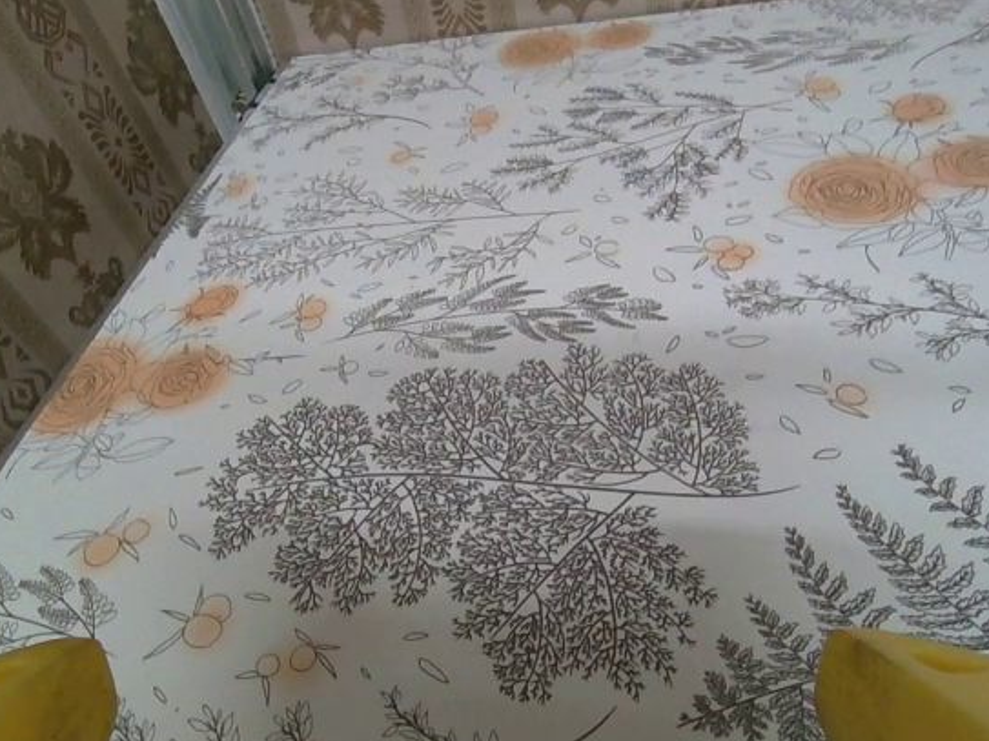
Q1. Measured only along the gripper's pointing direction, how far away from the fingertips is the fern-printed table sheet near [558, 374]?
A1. Only counting the approach direction, the fern-printed table sheet near [558, 374] is forward of the fingertip plane by 129 millimetres.

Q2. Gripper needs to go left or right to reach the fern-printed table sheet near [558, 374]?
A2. Horizontally, the fern-printed table sheet near [558, 374] is offset from the gripper to the right.

